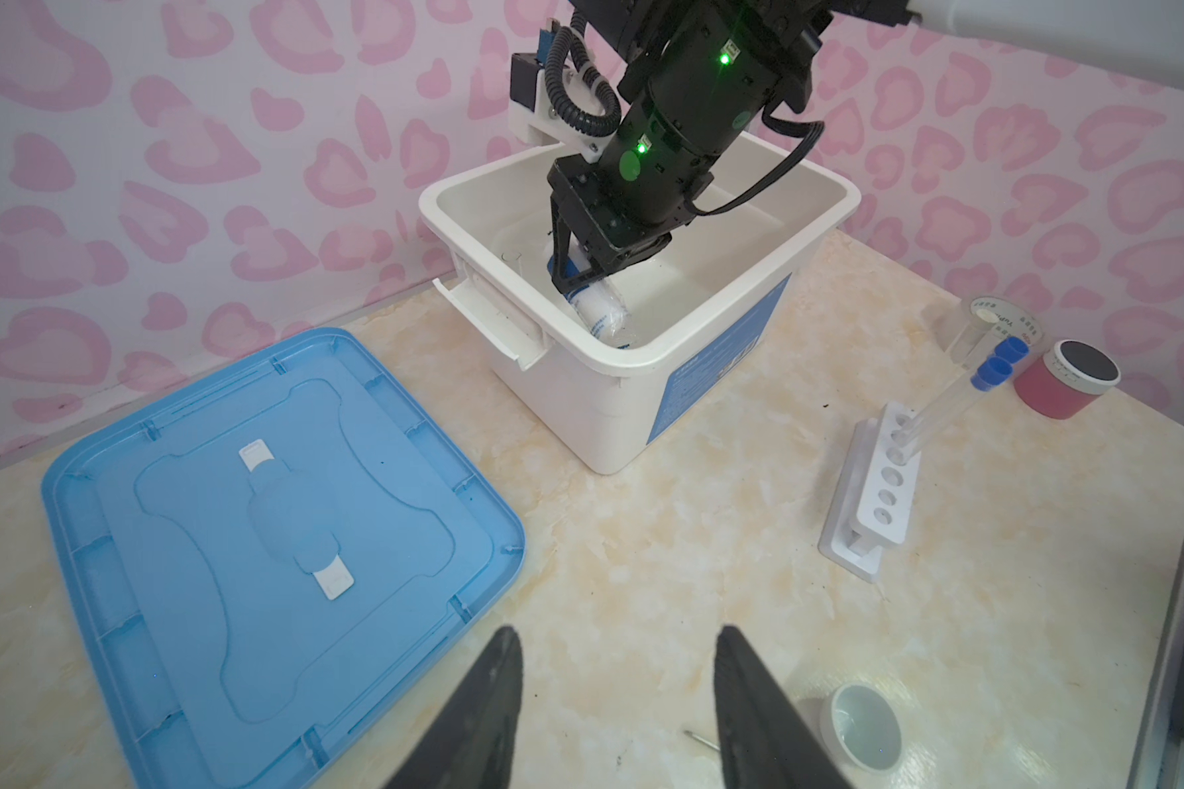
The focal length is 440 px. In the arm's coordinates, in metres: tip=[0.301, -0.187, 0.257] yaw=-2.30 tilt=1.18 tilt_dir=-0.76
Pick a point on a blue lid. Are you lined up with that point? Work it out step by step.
Blue lid: pixel (288, 542)
Going straight down, the gripper lands at: (580, 755)
Error right in the image ≈ -0.228 m
Error up in the image ≈ 0.123 m
Image right, in the arm's axes = (cos(yaw), sin(yaw)) = (cos(-2.30), sin(-2.30)) = (-0.666, -0.746)
Image up, in the arm's axes = (-sin(yaw), cos(yaw)) = (0.746, -0.666)
Move = error right * image right + error up * image up = -0.228 * (-0.666, -0.746) + 0.123 * (0.746, -0.666) = (0.244, 0.088) m
Goal = tip + move = (0.301, -0.187) + (0.244, 0.088) = (0.545, -0.099) m
Distance to move = sqrt(0.244^2 + 0.088^2) = 0.259 m
Lined up (within 0.02 m)? 0.259 >= 0.02, so no
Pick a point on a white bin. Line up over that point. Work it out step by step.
White bin: pixel (606, 395)
Going straight down, the gripper lands at: (580, 755)
Error right in the image ≈ 0.008 m
Error up in the image ≈ 0.171 m
Image right, in the arm's axes = (cos(yaw), sin(yaw)) = (cos(-2.30), sin(-2.30)) = (-0.666, -0.746)
Image up, in the arm's axes = (-sin(yaw), cos(yaw)) = (0.746, -0.666)
Move = error right * image right + error up * image up = 0.008 * (-0.666, -0.746) + 0.171 * (0.746, -0.666) = (0.122, -0.120) m
Goal = tip + move = (0.301, -0.187) + (0.122, -0.120) = (0.423, -0.307) m
Distance to move = sqrt(0.122^2 + (-0.120)^2) = 0.171 m
Lined up before moving (within 0.02 m)? 0.171 >= 0.02, so no
